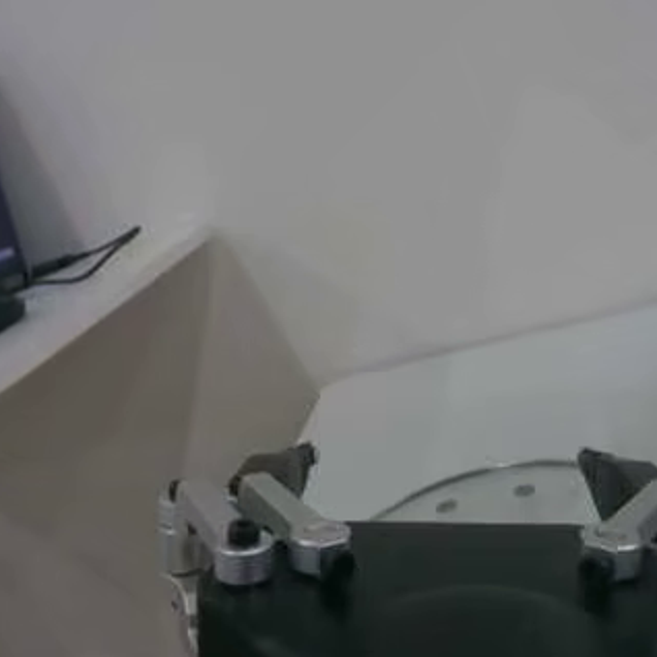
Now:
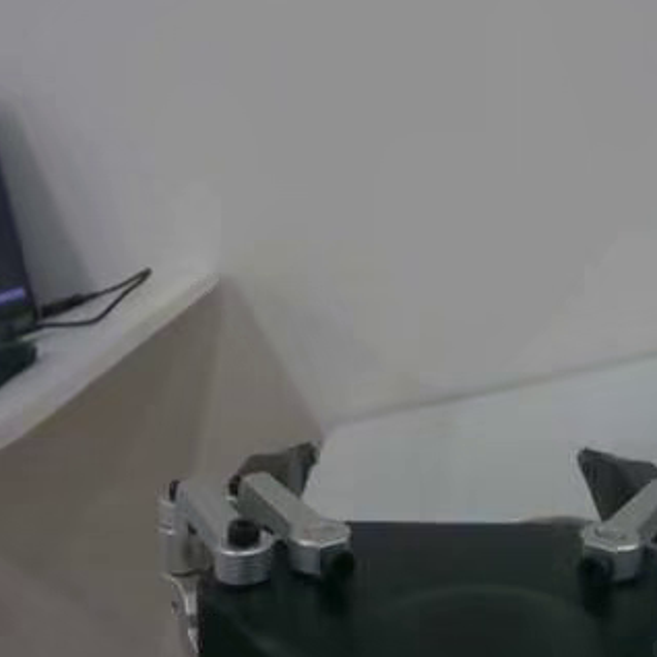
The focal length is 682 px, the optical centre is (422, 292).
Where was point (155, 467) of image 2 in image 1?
[151, 422]
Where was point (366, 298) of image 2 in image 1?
[357, 252]
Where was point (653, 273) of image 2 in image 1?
[646, 220]
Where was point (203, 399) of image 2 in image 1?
[197, 358]
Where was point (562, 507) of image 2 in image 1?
[551, 455]
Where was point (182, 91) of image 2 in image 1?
[165, 43]
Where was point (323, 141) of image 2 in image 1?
[309, 92]
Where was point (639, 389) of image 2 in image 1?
[632, 336]
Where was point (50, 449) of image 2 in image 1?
[47, 410]
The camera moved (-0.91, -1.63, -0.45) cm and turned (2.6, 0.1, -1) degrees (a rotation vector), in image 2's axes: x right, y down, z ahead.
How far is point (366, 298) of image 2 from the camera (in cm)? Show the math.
Match in image 1: (357, 252)
Lens distortion: small
With the camera's turn undone = (357, 252) rotated by (-2.6, -0.1, 1) degrees = (356, 282)
Shift in y = 282 - 298 = -16 px
Pixels from centre = 282 - 292 = -10 px
Depth = (focal length * move down - pixels from centre * move ahead) / shift = (682 * (-1.63) - (-10) * (-0.45)) / (-16) = (-1111.66 - 4.5) / (-16) = -1116.16 / (-16) = 69.8 cm
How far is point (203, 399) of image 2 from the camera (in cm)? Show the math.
Match in image 1: (197, 358)
Lens distortion: small
With the camera's turn undone = (197, 358) rotated by (-2.6, -0.1, 1) degrees = (193, 385)
Shift in y = 385 - 399 = -14 px
Pixels from centre = 385 - 292 = 93 px
Depth = (focal length * move down - pixels from centre * move ahead) / shift = (682 * (-1.63) - 93 * (-0.45)) / (-14) = (-1111.66 - (-41.85)) / (-14) = -1069.81 / (-14) = 76.4 cm
